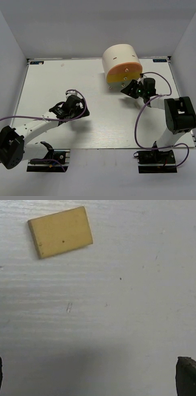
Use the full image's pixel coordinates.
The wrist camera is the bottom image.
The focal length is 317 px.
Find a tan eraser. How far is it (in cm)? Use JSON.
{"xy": [60, 232], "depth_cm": 18.1}
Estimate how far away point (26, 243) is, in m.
0.184
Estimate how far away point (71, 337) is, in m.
0.210
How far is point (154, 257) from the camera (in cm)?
21.6
